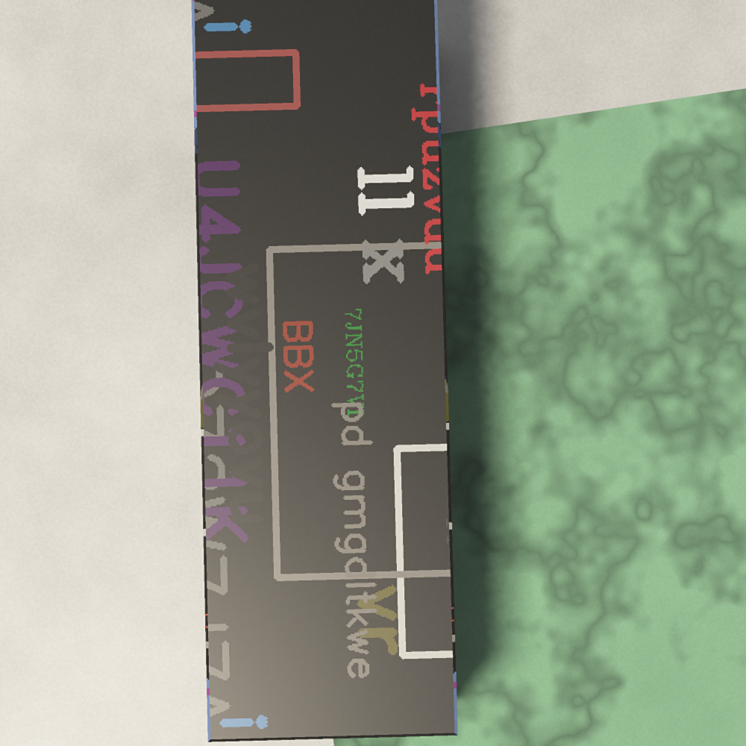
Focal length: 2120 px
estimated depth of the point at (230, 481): 55.3 centimeters
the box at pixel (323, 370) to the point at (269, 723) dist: 9.3 centimeters
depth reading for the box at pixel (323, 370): 55.4 centimeters
